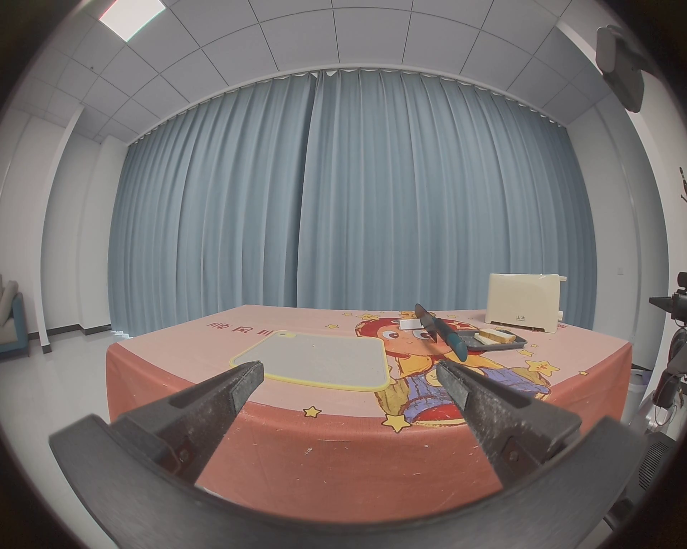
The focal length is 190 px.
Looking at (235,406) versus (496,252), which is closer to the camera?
(235,406)

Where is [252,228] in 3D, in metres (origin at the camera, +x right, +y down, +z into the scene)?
(-0.676, -0.349, 1.295)

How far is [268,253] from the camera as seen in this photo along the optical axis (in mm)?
1280

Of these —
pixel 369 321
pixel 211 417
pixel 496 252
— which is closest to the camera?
pixel 211 417

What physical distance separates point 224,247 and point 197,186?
705mm

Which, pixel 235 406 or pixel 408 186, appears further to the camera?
pixel 408 186

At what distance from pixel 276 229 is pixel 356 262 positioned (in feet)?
2.01

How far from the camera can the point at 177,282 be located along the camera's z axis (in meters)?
1.38

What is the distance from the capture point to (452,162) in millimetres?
1193

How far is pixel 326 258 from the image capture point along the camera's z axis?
4.148 ft

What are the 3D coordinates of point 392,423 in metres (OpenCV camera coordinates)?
(0.051, 0.156, 0.161)

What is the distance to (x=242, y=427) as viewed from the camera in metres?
0.16

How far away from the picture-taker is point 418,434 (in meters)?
0.14

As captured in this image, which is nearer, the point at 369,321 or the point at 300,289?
the point at 369,321

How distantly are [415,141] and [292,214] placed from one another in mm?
1105

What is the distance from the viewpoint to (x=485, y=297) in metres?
1.19

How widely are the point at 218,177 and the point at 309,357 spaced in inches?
68.26

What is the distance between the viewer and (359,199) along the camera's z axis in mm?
1237

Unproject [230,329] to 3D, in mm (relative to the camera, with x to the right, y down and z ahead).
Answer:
(-301, 146, 445)

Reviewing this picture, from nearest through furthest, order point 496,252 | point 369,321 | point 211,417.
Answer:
1. point 211,417
2. point 369,321
3. point 496,252

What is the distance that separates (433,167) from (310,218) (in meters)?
0.99

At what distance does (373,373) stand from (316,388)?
0.297ft

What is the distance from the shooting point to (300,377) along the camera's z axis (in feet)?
0.82
